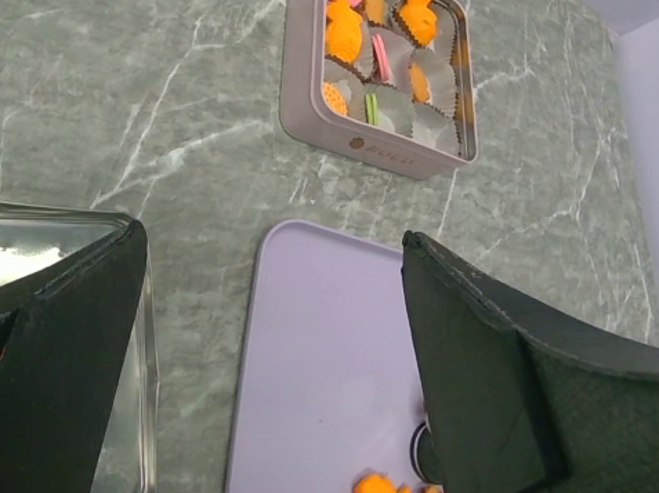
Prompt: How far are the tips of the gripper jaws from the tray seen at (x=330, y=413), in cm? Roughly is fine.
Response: 30 cm.

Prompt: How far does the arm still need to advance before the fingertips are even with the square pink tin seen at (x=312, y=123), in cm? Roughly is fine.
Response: 23 cm.

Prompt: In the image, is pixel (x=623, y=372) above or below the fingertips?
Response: Below.

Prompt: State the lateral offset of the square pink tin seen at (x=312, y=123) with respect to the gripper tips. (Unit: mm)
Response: Right by 18 mm.

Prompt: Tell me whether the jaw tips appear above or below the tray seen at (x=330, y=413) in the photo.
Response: Above.

